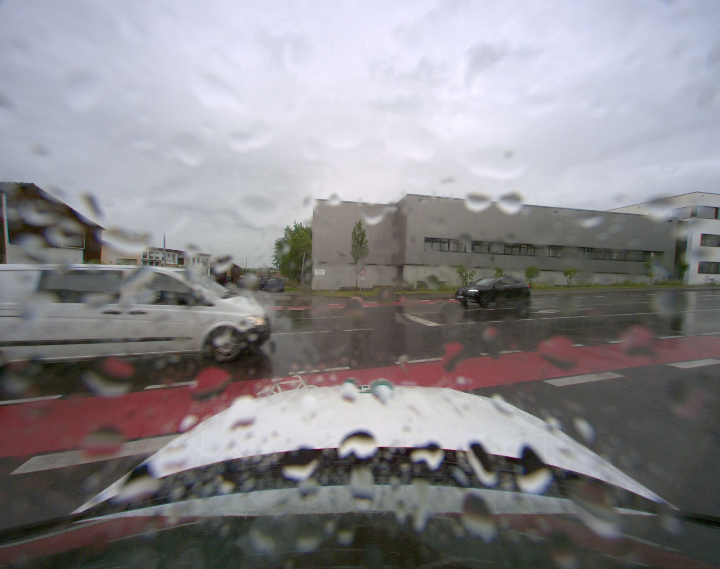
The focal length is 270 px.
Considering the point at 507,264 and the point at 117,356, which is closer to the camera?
the point at 117,356

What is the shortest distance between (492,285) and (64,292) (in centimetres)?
1605

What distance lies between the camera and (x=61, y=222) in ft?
75.0

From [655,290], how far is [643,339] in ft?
85.4

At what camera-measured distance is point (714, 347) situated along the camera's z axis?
652 centimetres

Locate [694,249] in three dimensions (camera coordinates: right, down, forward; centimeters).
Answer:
(4483, -441, 3661)

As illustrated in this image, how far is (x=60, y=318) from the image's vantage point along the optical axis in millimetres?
4357

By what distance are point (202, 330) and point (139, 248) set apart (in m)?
36.3

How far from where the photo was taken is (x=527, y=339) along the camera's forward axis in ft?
23.1

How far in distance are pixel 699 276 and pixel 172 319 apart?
193 ft

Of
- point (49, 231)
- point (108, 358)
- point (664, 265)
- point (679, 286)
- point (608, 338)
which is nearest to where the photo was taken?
point (108, 358)

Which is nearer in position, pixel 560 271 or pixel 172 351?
pixel 172 351

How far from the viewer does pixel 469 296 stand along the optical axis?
49.2 feet

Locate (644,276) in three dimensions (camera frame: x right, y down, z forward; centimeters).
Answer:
(3592, -86, 3467)

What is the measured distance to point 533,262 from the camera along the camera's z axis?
104 ft

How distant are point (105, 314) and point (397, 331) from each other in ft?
21.4

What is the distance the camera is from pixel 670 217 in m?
34.6

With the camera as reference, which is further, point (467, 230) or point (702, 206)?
point (702, 206)

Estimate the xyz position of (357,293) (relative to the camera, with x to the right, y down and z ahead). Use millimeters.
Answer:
(-665, 900, 22991)

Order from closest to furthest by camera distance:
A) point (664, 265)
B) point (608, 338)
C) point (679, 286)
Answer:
1. point (608, 338)
2. point (679, 286)
3. point (664, 265)

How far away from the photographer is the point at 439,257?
2975 cm

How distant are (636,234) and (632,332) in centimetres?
3768

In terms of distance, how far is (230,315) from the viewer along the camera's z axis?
567 centimetres
